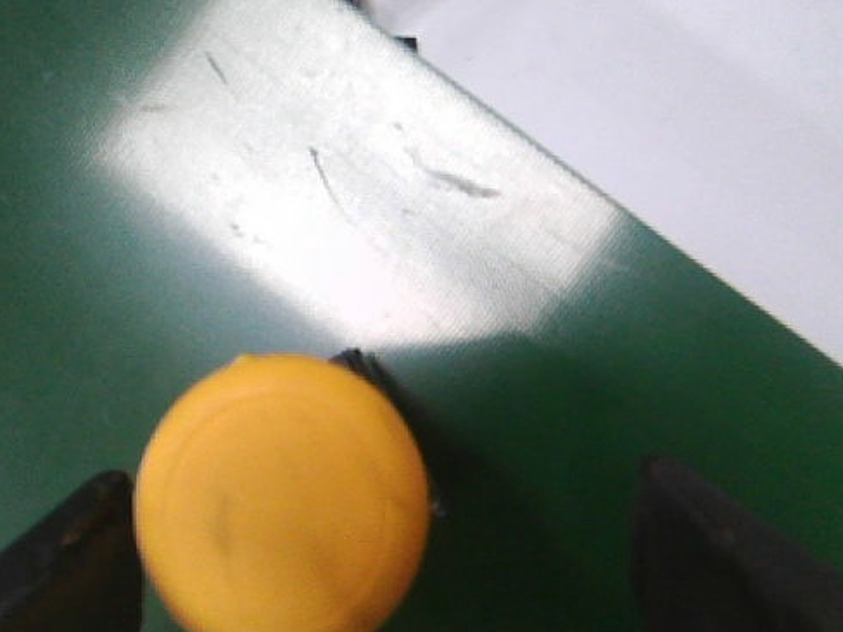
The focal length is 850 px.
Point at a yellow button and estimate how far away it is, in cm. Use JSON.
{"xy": [284, 508], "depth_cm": 9.7}
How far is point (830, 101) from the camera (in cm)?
25.1
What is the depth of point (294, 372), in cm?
10.3
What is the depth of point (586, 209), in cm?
18.0
